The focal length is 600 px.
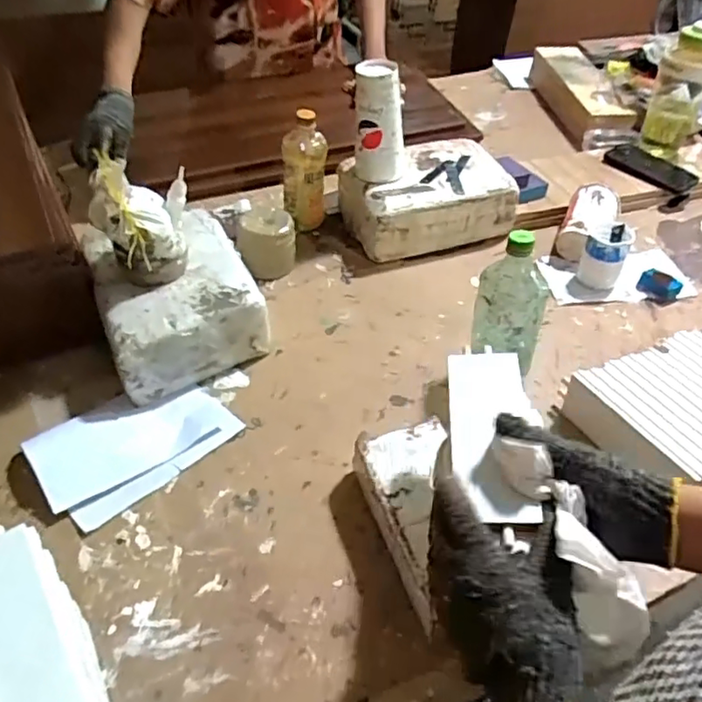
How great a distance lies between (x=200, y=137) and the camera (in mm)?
1298

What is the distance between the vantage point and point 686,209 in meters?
1.183

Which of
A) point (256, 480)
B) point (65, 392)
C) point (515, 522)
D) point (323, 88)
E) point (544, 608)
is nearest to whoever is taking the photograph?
point (544, 608)

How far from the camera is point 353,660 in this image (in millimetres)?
525

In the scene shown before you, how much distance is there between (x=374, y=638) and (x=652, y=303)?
694mm

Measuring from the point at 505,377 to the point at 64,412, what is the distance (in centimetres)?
54.7

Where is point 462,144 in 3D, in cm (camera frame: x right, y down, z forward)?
(21.0, -39.0, 113.0)

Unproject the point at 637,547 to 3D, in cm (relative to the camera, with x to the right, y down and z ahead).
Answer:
(21.1, 14.5, 44.0)

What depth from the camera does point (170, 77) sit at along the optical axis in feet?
5.008

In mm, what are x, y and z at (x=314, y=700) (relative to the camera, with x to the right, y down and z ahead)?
(-31, 297, 508)

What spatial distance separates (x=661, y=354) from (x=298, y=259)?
23.11 inches

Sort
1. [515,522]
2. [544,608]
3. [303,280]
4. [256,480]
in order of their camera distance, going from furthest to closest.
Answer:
[303,280] > [256,480] > [515,522] > [544,608]

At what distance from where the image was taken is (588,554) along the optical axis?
398 millimetres

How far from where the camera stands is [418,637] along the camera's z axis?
541 mm

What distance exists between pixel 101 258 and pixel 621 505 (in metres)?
0.716

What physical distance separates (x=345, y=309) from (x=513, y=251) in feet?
1.019

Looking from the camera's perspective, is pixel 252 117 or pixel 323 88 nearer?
pixel 252 117

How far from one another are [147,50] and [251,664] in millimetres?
1499

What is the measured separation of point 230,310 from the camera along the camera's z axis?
76.8 cm

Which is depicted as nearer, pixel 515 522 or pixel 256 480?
pixel 515 522

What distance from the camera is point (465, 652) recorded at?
392 mm

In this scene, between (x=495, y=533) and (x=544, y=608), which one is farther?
(x=495, y=533)

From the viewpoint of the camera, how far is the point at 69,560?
1.979ft
